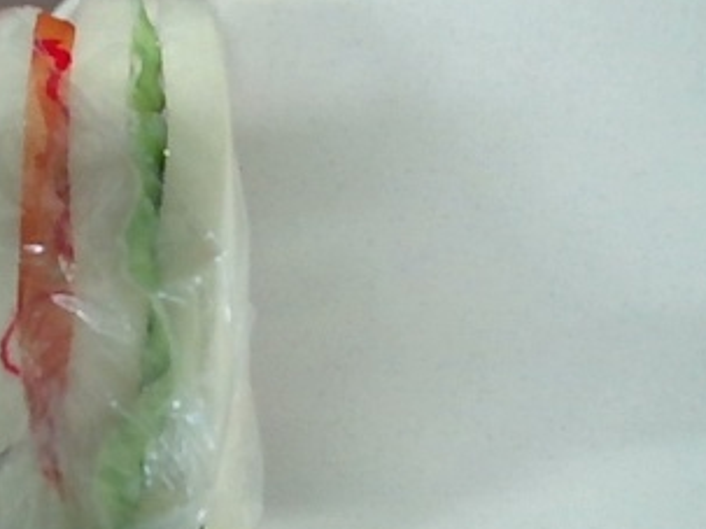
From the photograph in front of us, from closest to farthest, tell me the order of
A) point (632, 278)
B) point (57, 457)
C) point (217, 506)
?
point (57, 457), point (217, 506), point (632, 278)

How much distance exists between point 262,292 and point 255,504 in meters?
0.06

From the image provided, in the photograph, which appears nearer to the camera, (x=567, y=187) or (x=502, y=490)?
(x=567, y=187)

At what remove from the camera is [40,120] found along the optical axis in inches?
5.17

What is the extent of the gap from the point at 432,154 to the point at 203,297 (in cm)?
12.1

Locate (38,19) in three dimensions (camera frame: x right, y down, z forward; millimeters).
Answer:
(-51, -40, 141)

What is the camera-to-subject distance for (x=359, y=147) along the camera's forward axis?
23.5 cm

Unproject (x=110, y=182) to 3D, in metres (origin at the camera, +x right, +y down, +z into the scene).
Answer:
(-0.035, -0.012, 0.129)

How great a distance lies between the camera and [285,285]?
24.4cm

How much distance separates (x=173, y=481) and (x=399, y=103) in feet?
0.44

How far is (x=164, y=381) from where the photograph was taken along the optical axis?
4.87 inches

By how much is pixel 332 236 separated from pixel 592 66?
0.08 meters

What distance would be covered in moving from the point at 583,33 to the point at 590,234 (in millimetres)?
51

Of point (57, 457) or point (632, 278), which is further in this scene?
point (632, 278)

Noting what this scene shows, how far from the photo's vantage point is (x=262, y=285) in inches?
9.58

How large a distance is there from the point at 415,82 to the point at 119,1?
0.10m

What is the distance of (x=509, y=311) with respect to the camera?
0.25 meters

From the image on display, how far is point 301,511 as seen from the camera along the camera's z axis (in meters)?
0.26

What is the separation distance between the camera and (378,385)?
0.831ft

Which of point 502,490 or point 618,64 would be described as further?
point 502,490

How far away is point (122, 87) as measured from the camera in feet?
0.44

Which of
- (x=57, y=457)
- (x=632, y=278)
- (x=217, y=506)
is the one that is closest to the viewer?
(x=57, y=457)

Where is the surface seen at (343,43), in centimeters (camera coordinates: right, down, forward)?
(-0.3, -5.6, 22.8)
